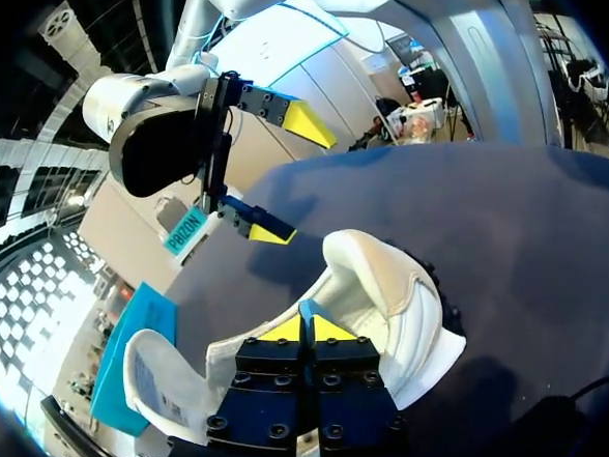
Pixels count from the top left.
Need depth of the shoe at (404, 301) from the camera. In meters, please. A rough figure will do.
approx. 0.08 meters

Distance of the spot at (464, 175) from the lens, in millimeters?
approx. 219 millimeters

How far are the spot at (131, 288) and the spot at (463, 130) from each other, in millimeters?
approx. 5159 millimeters

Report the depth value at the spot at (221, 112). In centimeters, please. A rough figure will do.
approx. 15 centimeters

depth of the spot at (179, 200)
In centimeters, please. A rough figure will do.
approx. 153 centimeters

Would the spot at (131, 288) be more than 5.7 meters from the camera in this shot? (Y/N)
N

